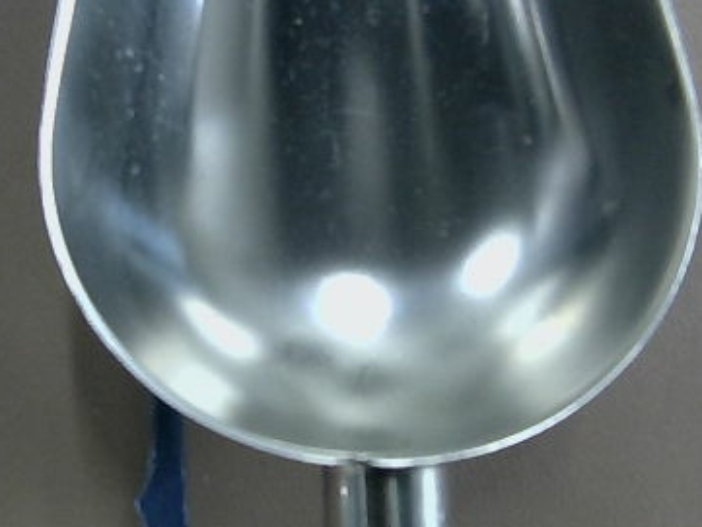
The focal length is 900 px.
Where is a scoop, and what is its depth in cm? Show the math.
Location: (374, 152)
Edges: (59, 260), (685, 260)
Size in the image = 685 − 59 = 626 px
Real size ≈ 10.4 cm
Distance = focal length × real size / size in the image = 900 × 10.4 / 626 = 15.0 cm
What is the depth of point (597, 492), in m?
0.176
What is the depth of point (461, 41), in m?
0.168
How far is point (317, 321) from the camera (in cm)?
15.7
